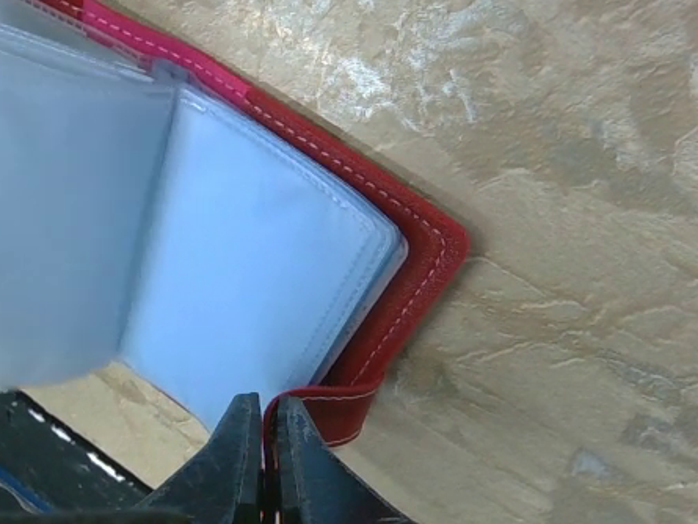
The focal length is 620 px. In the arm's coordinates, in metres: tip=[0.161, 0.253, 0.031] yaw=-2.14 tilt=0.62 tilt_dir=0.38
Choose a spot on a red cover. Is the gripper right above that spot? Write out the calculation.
Red cover: pixel (336, 403)
Going straight down, the gripper lands at: (311, 368)
Error right in the picture ~ 0.014 m
Error up in the picture ~ 0.003 m
Picture right, in the arm's axes = (cos(yaw), sin(yaw)) = (cos(-2.14), sin(-2.14)) = (-0.539, -0.842)
Picture up, in the arm's axes = (-sin(yaw), cos(yaw)) = (0.842, -0.539)
Move = error right * picture right + error up * picture up = 0.014 * (-0.539, -0.842) + 0.003 * (0.842, -0.539) = (-0.005, -0.013) m
New position = tip + move = (0.161, 0.253) + (-0.005, -0.013) = (0.156, 0.240) m
Distance to move = sqrt((-0.005)**2 + (-0.013)**2) = 0.014 m
Lined up (within 0.02 m)? 0.014 < 0.02, so yes
